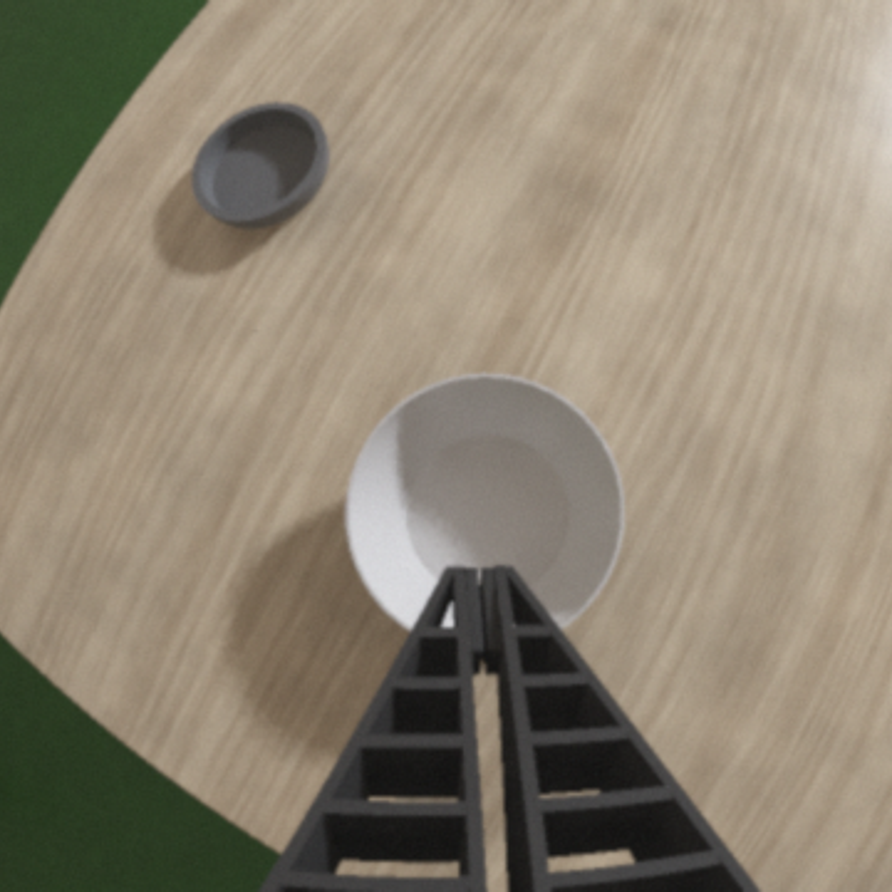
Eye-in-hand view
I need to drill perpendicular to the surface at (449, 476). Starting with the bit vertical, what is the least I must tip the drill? 0 deg
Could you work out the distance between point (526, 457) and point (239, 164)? 21.5 centimetres
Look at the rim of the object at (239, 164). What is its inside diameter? 6.5 centimetres
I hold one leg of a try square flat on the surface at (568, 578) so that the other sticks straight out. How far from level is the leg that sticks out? 33 deg
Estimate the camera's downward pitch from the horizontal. 79 deg
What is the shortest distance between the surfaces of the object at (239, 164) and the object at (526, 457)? 12.3 centimetres
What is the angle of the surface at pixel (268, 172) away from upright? 90 deg
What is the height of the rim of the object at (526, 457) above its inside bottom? 3.1 centimetres
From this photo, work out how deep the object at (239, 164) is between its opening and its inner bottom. 1.3 centimetres
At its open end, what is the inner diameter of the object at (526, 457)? 10.0 centimetres
